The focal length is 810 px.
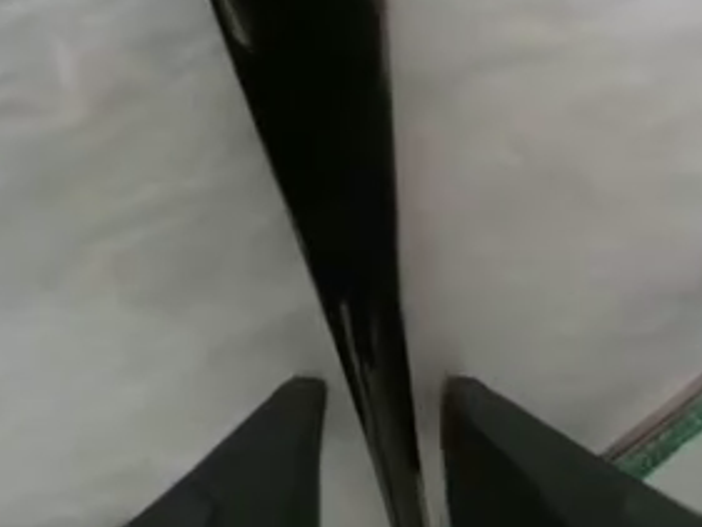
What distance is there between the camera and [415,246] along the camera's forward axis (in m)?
0.092

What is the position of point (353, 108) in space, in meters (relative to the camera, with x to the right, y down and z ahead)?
(0.000, -0.016, 0.082)

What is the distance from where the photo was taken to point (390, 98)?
0.273 feet

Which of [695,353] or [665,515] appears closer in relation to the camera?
[665,515]

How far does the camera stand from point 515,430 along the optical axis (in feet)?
0.285

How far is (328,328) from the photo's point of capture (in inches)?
3.73

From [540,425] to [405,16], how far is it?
4.5 centimetres

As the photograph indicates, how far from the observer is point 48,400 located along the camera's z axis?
0.327ft

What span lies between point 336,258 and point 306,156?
0.040 ft

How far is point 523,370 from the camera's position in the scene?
0.330 feet

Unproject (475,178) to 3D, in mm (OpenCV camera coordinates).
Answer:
(13, -9, 88)

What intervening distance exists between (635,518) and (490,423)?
0.023 metres

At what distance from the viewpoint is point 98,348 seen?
0.096 meters

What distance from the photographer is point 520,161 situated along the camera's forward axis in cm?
8.7

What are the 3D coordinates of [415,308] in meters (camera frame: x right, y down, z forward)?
(0.007, 0.005, 0.096)

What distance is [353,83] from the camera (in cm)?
8.1

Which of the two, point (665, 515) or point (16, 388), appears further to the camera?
point (16, 388)

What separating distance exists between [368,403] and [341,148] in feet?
0.104
